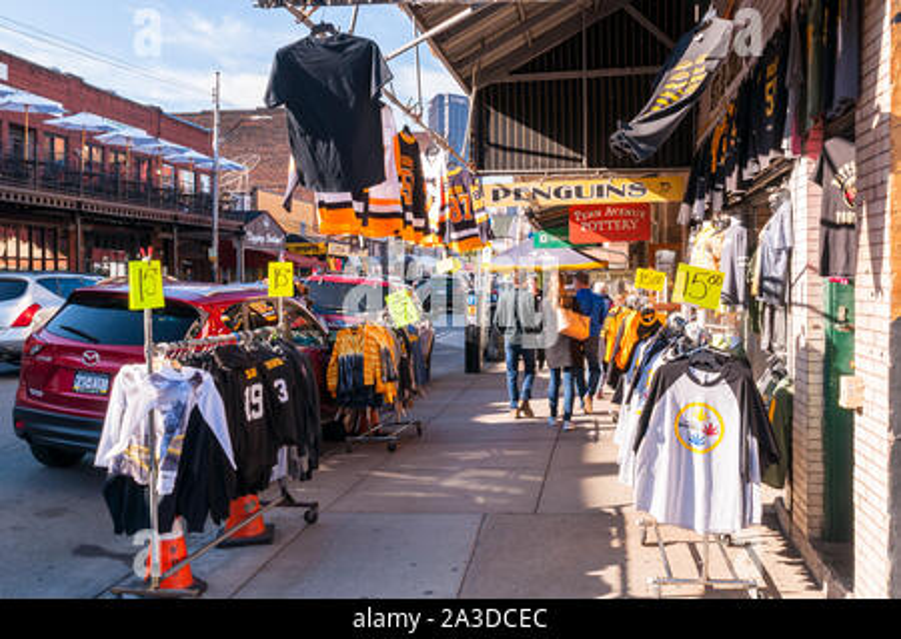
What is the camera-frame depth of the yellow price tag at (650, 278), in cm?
685.5
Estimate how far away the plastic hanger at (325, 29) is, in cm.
663.7
